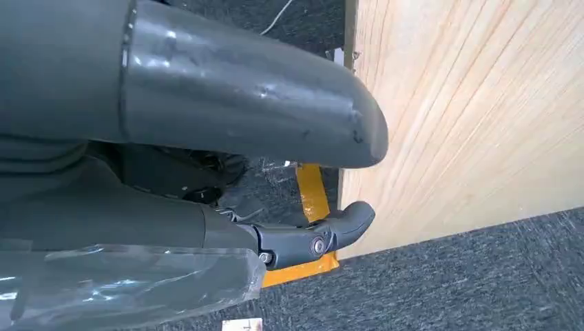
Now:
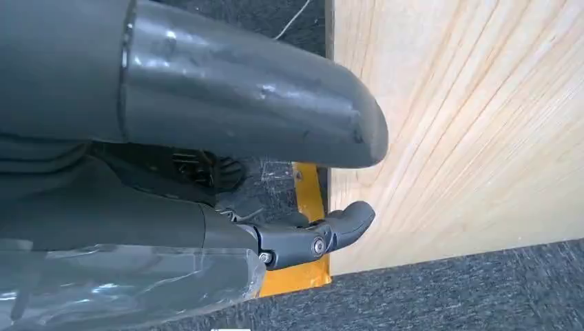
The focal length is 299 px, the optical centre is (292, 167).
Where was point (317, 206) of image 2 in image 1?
[320, 195]
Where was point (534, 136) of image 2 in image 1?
[541, 90]
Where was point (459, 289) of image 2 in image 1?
[464, 265]
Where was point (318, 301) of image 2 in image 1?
[327, 286]
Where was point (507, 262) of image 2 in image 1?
[509, 235]
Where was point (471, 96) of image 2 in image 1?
[485, 46]
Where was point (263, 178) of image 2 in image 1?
[264, 169]
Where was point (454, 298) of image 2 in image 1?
[460, 274]
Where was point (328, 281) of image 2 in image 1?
[336, 265]
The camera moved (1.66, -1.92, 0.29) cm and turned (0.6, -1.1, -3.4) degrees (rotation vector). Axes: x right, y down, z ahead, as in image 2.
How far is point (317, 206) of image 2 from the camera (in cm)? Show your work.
Same point in image 1: (320, 195)
Lens distortion: small
Corrected for the turn = (320, 195) rotated by (-0.6, 1.1, 3.4) degrees = (324, 200)
Disparity in x = 324 - 317 = 7 px, too small to triangulate
Estimated depth ≈ 72.8 cm
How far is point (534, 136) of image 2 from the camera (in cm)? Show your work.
Same point in image 1: (541, 90)
Lens distortion: small
Corrected for the turn = (541, 90) rotated by (-0.6, 1.1, 3.4) degrees = (554, 107)
Disparity in y = 107 - 136 = -29 px
Pixels from centre = 107 - 167 = -60 px
Depth = (focal length * move down - pixels from centre * move ahead) / disparity = (299 * (-1.92) - (-60) * 0.29) / (-29) = (-574.08 - (-17.4)) / (-29) = -556.68 / (-29) = 19.2 cm
